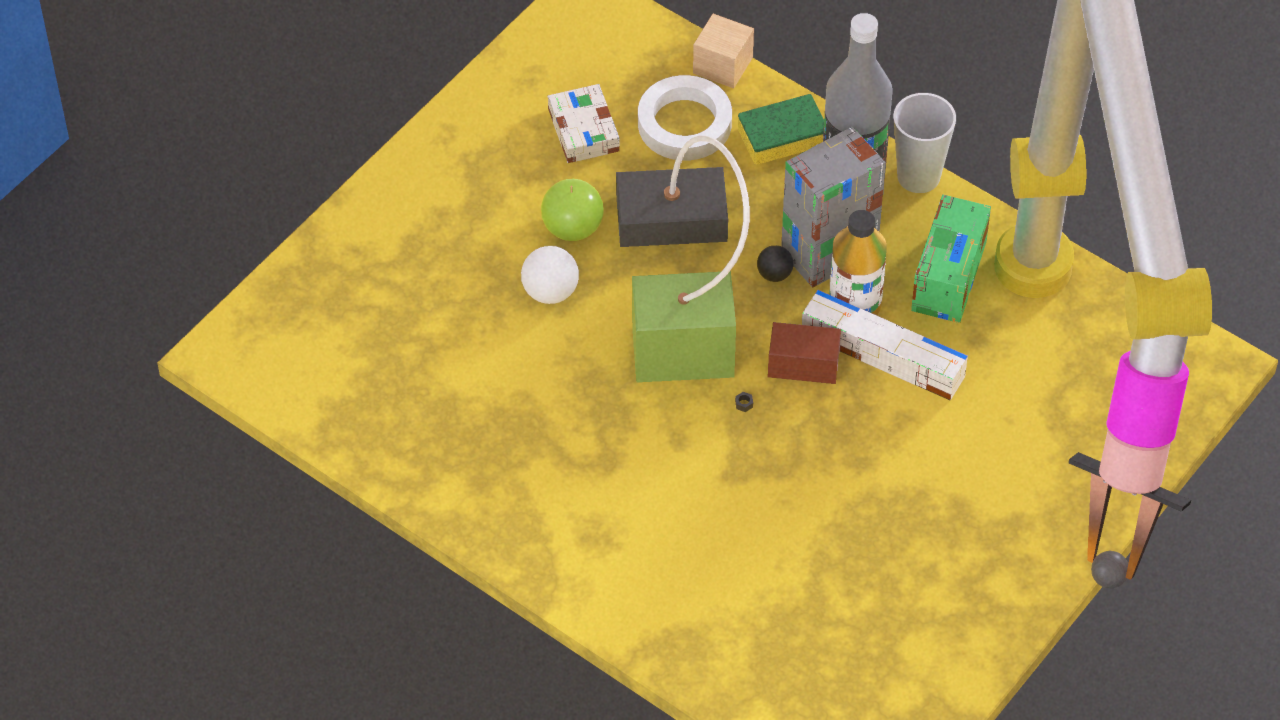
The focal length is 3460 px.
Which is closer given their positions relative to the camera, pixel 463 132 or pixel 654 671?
pixel 654 671

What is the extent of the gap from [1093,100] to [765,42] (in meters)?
0.507

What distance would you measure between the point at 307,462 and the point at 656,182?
0.538 meters

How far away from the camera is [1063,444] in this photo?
12.838ft

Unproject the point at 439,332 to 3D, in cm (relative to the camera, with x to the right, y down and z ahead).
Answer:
(-23.2, -3.2, 400.6)

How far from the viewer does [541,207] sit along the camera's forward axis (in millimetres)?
4061

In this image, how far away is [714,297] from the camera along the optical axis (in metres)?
3.905

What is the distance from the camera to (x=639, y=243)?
4.071m

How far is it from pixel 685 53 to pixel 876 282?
463 mm

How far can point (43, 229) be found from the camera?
509.3cm

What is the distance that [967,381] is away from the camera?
156.06 inches

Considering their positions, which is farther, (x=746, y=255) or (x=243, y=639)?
(x=243, y=639)

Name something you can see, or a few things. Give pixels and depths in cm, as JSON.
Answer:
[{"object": "box", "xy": [889, 346], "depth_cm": 394.0}]

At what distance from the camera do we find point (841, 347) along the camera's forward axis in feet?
13.058

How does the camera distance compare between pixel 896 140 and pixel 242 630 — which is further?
pixel 242 630

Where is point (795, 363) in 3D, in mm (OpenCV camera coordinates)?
(177, 4, 3937)

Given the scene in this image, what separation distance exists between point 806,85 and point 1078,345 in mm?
1344

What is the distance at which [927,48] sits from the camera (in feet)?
17.366
